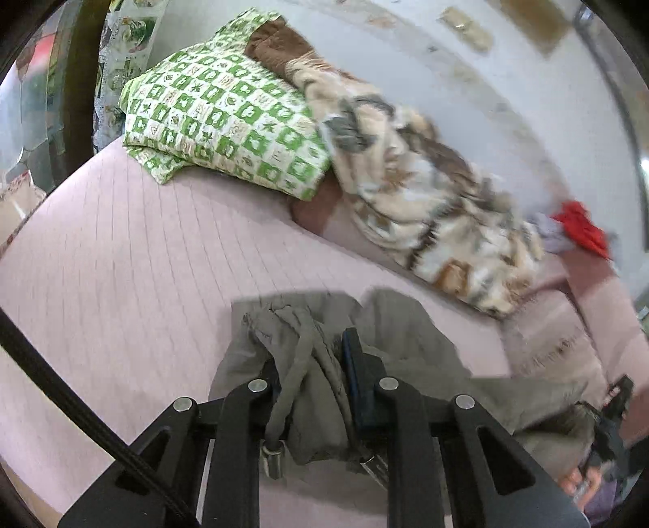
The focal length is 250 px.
What distance separates the pink bed at x=122, y=252 from the camera? Round it. Don't guess: give none if it isn't shown.
13 inches
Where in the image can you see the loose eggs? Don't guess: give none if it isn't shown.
none
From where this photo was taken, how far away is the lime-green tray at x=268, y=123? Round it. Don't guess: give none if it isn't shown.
none
Check whether the camera can see a green checked pillow. Return a boolean.
true
Give a pixel on the crumpled floral blanket, and its distance along the optical axis in inches. Don't guess: give none if it isn't shown.
x=426, y=191, 22 inches
